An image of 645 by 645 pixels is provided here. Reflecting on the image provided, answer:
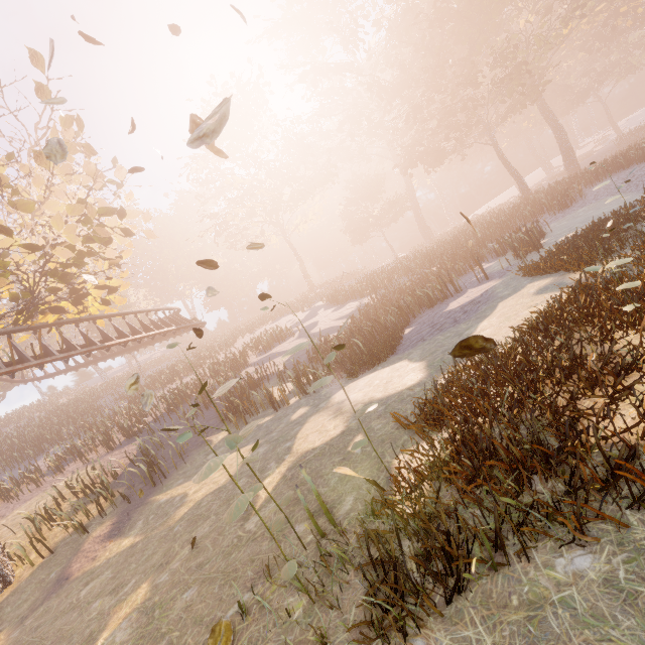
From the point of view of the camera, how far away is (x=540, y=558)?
2609mm

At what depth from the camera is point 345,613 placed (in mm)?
3125

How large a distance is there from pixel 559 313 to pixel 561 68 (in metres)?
67.0

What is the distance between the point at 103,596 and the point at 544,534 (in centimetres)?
822

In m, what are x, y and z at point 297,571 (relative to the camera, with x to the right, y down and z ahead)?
(-0.30, 3.08, 3.98)

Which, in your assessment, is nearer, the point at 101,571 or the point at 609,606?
the point at 609,606

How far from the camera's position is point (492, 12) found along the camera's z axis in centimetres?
2931

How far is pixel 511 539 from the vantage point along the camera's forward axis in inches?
113

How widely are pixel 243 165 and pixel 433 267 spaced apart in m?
26.9

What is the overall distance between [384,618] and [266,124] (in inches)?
1853

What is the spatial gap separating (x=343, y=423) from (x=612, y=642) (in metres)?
6.01

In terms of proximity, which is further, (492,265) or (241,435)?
(492,265)

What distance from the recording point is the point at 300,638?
314cm

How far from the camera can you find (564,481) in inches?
115

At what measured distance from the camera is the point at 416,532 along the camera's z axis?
3.29 metres

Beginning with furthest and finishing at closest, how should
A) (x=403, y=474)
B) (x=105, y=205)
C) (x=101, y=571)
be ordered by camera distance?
1. (x=105, y=205)
2. (x=101, y=571)
3. (x=403, y=474)

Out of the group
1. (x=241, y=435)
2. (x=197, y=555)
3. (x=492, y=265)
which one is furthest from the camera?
(x=492, y=265)

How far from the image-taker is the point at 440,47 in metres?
29.5

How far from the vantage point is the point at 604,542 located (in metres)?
2.46

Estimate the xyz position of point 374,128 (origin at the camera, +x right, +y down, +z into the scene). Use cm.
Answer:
(627, -2344, 3897)

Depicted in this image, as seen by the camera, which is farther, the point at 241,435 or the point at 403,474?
the point at 403,474

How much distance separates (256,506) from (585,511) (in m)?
5.35

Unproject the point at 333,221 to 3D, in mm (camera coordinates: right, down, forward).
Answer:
(2285, -21867, 69625)
